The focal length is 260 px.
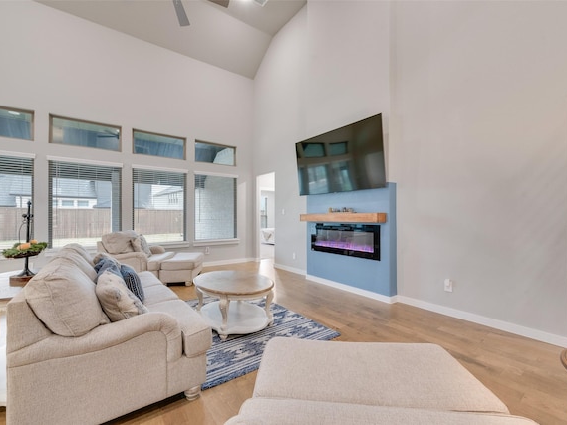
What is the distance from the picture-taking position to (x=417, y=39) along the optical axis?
345 centimetres

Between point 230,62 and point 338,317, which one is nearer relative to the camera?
point 338,317

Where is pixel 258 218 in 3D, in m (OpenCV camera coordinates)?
(-0.65, 0.15, 6.64)

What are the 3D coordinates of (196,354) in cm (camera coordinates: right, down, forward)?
(-57, 93, 168)

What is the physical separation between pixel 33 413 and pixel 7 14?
5.89 meters

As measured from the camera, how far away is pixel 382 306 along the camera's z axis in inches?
136

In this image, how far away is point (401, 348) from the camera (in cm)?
136

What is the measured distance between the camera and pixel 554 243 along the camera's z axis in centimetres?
247

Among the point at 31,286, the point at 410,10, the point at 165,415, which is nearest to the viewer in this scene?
the point at 31,286

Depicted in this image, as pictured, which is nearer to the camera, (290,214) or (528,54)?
(528,54)

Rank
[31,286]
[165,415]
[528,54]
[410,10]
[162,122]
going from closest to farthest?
1. [31,286]
2. [165,415]
3. [528,54]
4. [410,10]
5. [162,122]

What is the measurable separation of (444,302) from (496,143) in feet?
6.18

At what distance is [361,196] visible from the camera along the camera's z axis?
13.2 ft

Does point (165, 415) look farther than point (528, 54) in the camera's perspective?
No

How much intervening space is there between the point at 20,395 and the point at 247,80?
275 inches

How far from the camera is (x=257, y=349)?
228 centimetres

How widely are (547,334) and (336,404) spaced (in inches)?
111

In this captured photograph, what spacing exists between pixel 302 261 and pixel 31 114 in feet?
17.7

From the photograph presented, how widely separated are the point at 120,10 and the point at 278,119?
3.53 meters

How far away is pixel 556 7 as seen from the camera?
2.43m

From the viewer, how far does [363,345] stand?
1414 millimetres

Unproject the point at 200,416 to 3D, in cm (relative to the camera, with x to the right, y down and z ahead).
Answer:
(-50, 123, 155)

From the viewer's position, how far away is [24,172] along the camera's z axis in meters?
4.17
